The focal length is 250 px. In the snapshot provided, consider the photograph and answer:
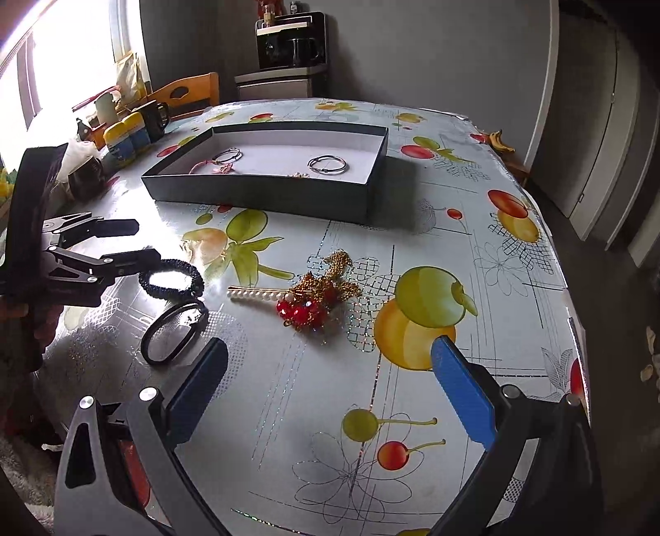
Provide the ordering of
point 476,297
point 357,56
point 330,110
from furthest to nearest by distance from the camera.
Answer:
point 357,56 → point 330,110 → point 476,297

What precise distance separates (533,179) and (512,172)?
3.446 ft

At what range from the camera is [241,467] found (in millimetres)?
101

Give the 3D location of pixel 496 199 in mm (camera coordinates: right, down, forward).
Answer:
(207, -87, 251)

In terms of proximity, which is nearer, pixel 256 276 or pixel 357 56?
pixel 256 276

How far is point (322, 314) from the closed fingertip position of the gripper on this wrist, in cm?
2.7

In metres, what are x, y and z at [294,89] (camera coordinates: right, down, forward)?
(-0.147, -0.833, 0.948)

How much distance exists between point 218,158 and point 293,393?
0.357 meters

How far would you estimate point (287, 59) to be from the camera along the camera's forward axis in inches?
40.50

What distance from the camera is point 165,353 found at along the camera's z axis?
145mm

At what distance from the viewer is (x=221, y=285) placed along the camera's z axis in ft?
0.601

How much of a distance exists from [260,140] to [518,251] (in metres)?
0.381

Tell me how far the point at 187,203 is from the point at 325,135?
0.680ft

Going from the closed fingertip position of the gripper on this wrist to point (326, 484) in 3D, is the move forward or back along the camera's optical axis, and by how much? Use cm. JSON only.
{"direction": "back", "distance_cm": 3.4}

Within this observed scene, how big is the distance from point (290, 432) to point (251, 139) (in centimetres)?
39.5

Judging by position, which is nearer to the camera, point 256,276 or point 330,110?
point 256,276

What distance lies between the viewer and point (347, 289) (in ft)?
0.579

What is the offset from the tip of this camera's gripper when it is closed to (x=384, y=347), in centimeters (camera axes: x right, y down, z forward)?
(3.4, 1.0, 1.8)

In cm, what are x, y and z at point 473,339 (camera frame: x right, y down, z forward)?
(9.8, 4.6, 14.4)

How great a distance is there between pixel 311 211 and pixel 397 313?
120 mm

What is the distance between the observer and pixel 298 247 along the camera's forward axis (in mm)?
207

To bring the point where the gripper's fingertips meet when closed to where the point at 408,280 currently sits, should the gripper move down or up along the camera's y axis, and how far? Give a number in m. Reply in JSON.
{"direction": "up", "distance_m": 0.029}

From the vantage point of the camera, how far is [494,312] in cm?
15.6

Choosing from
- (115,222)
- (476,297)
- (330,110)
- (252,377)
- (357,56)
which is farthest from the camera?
(357,56)

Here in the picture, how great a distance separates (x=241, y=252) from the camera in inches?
8.09

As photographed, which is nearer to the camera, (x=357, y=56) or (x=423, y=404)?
(x=423, y=404)

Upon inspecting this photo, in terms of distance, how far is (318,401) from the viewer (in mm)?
127
